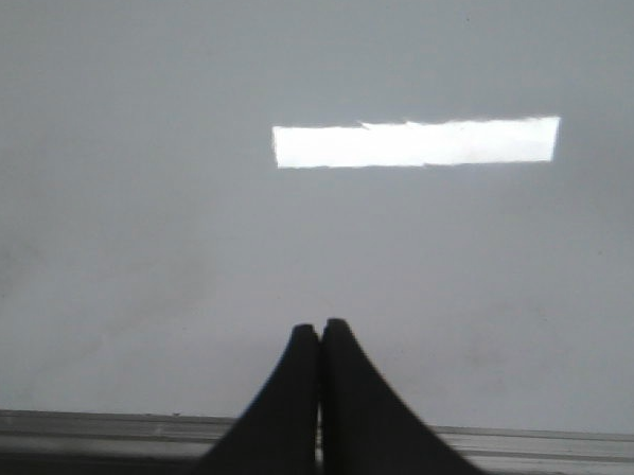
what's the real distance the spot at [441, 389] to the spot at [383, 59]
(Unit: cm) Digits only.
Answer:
18.3
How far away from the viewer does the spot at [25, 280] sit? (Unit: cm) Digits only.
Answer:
27.8
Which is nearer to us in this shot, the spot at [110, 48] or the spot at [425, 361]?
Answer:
spot at [425, 361]
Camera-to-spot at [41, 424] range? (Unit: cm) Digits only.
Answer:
25.4
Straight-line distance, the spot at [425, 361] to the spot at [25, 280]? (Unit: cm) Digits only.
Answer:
21.0
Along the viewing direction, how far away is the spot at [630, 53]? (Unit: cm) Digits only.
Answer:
28.4
